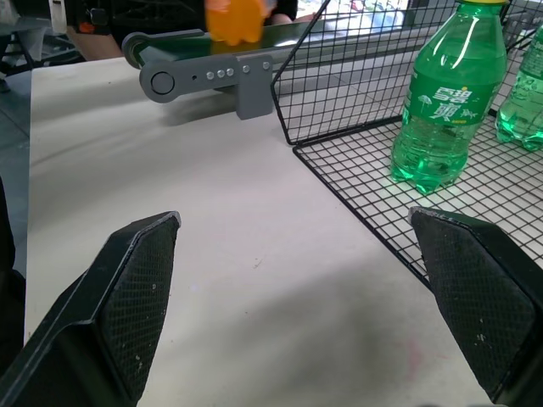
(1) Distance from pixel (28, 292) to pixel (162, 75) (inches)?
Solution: 8.3 in
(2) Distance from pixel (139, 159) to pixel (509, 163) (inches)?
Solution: 14.1 in
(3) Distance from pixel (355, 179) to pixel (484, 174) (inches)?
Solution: 4.9 in
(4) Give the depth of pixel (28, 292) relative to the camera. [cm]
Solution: 20.4 cm
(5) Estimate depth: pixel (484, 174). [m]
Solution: 0.310 m
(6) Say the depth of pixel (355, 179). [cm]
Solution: 30.1 cm
